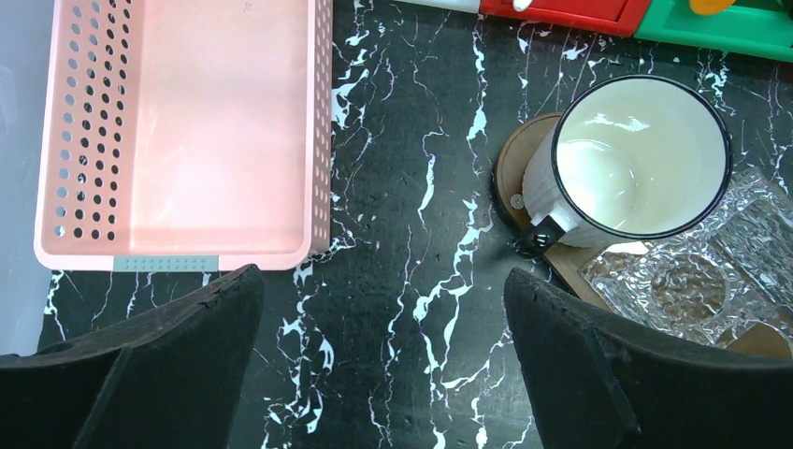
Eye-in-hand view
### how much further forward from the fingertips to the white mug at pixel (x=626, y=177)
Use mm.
130 millimeters.

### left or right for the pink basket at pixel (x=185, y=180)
Left.

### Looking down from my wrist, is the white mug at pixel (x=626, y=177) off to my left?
No.

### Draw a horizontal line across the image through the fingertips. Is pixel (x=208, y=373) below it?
Yes.

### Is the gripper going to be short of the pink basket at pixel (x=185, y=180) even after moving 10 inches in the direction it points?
No.

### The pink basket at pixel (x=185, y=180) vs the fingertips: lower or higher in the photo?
Higher.

